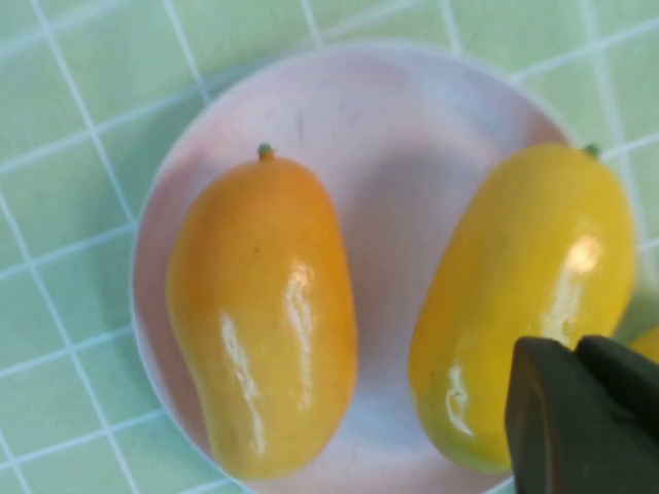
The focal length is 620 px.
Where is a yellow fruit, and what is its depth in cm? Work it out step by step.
Position in the image: (525, 279)
Edges: (437, 447), (602, 164)
Span in the image = sqrt((602 - 437)^2 + (447 - 164)^2) = 328 px
True span ≈ 10.7 cm
Depth = focal length * true span / span in the image = 620 * 10.7 / 328 = 20.2 cm
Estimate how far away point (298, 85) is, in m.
0.230
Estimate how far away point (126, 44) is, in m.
0.243
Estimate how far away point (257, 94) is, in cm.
22.8
